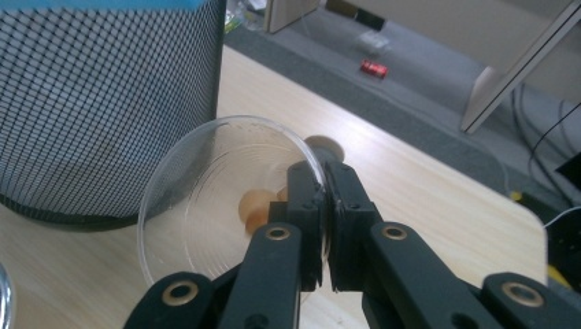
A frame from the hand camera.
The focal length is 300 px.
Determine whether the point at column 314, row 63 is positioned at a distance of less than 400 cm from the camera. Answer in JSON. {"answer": true}
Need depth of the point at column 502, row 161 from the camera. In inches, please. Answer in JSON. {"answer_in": 54.8}
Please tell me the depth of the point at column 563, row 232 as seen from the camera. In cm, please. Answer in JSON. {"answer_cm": 109.8}
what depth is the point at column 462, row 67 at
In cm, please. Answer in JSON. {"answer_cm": 187.1}
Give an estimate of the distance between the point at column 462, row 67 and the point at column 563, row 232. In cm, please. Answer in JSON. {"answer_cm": 116.0}
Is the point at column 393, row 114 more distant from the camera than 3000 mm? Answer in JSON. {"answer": false}
